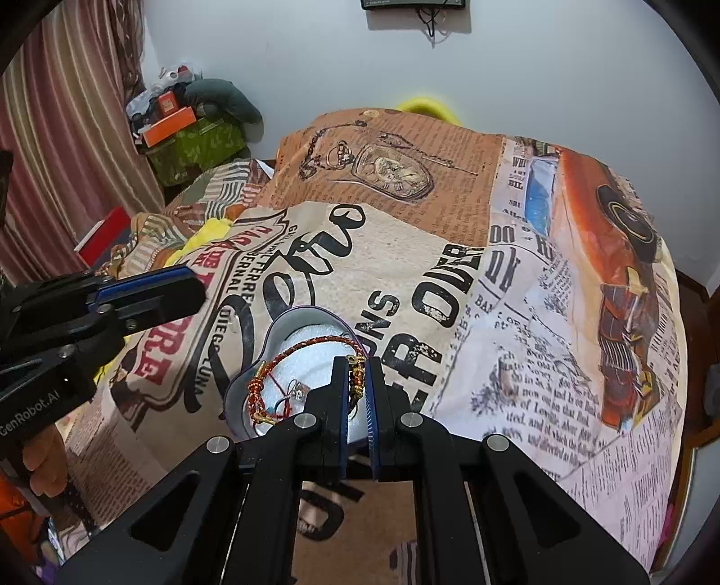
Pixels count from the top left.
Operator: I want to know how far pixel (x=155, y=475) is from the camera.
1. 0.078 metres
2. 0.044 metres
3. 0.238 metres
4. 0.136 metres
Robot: 4
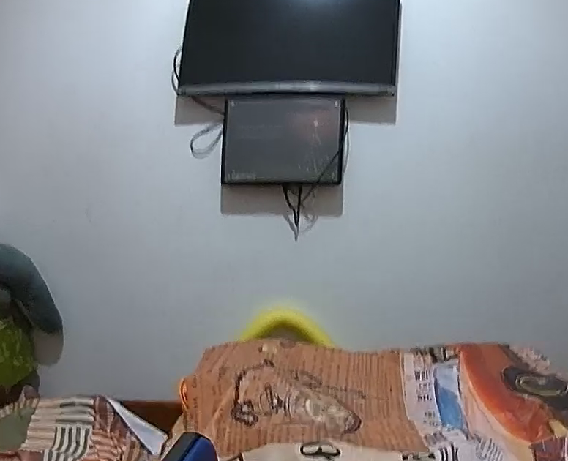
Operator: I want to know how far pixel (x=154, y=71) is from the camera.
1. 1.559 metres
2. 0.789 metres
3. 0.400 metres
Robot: 1
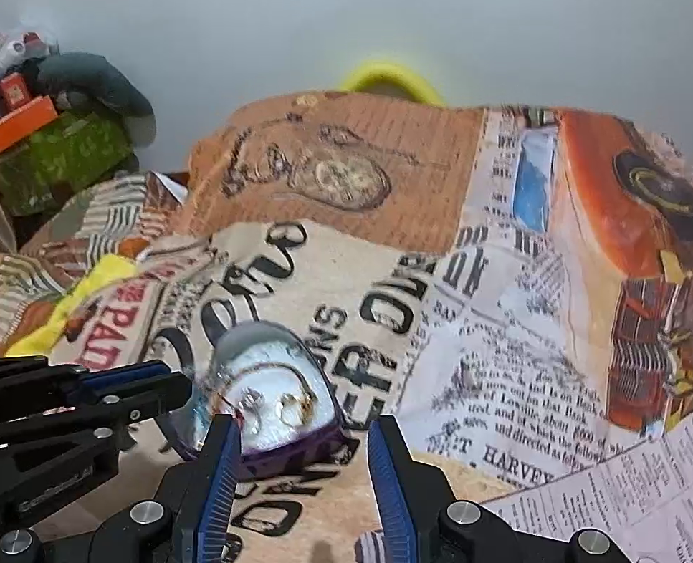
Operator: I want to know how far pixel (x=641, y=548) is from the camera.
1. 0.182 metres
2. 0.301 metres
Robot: 1
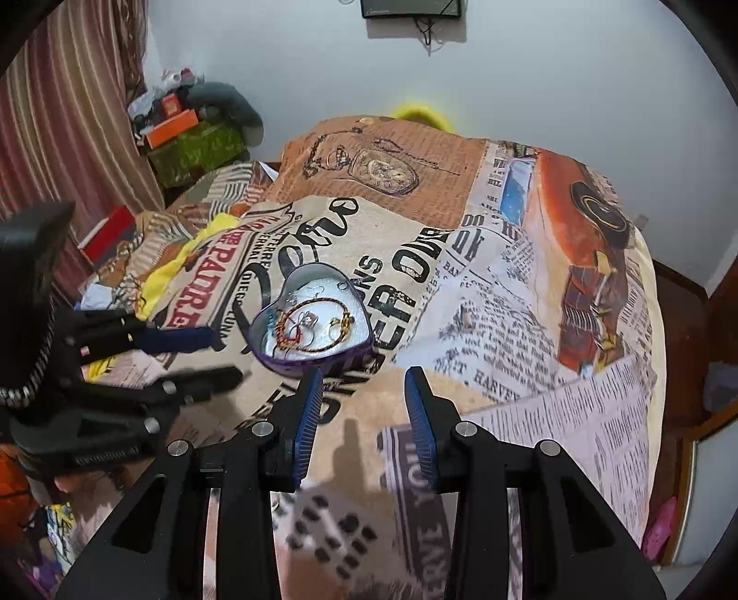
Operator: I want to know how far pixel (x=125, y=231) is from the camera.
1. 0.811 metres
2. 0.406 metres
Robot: 1
